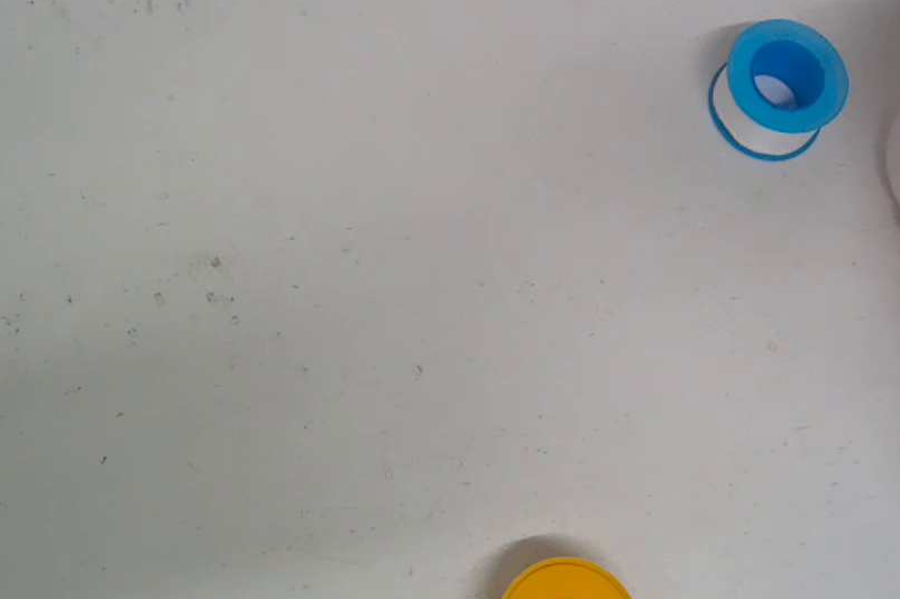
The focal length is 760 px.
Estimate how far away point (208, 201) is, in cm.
33.1
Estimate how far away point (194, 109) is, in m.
0.342
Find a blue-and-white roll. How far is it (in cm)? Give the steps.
Location: (775, 95)
Edge pixels: (727, 62), (829, 120)
Apparent size = sqrt((829 - 727)^2 + (120 - 62)^2) = 117 px
Real size: about 5.0 cm
Depth = focal length * real size / apparent size = 760 * 5.0 / 117 = 32.5 cm
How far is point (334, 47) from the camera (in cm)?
35.3
